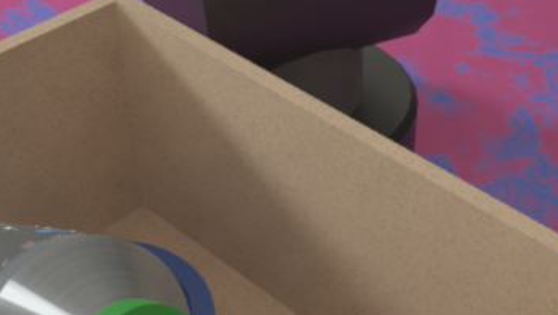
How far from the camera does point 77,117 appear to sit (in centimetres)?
48.2

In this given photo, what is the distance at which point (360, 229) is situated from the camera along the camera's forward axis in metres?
0.412

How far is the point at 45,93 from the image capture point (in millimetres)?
463

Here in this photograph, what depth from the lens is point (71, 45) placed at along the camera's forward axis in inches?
18.15

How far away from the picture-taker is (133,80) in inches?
19.23

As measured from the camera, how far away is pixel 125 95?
49.7 centimetres

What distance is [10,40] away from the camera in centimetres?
44.4

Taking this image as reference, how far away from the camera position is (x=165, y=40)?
0.452 m

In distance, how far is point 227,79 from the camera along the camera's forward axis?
1.415 ft
